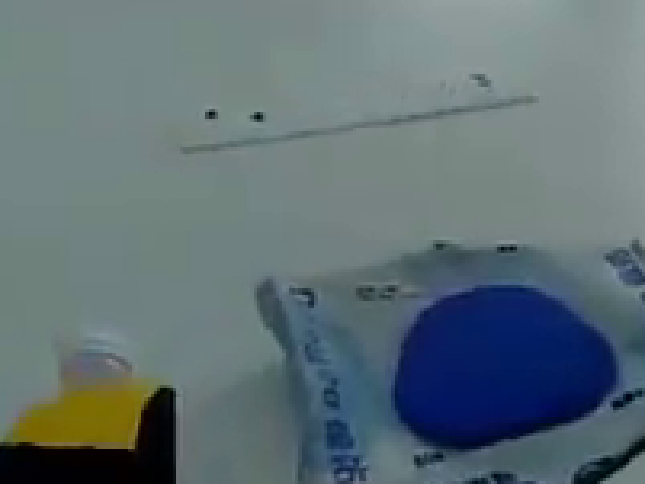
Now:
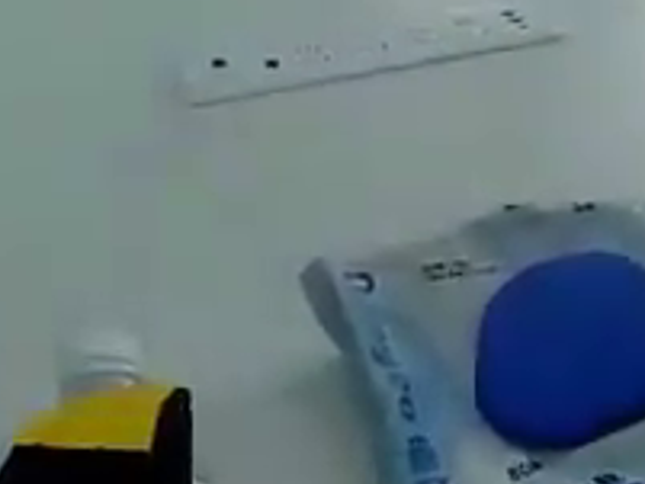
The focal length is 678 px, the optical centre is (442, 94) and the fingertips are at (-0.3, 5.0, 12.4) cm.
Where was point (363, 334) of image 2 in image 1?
[299, 336]
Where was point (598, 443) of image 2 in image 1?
[498, 445]
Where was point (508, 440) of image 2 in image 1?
[419, 435]
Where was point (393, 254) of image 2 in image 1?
[333, 277]
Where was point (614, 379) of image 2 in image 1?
[518, 392]
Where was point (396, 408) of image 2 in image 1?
[320, 397]
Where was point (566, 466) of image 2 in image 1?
[466, 460]
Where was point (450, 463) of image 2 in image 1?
[365, 446]
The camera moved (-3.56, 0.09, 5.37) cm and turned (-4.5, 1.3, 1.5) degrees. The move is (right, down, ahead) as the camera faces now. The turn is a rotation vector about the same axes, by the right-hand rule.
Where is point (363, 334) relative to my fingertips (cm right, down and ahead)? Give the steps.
Same point in image 1: (299, 336)
Lens distortion: too large to triangulate
Estimated depth: about 20.9 cm
Right of the camera: about -2.6 cm
Down from the camera: about 7.8 cm
Offset = (right, down, depth) - fingertips = (-2.6, 7.8, 20.9) - (-0.3, 5.0, 12.4) = (-2.3, 2.8, 8.5) cm
Would closing now pinch that exact spot? no
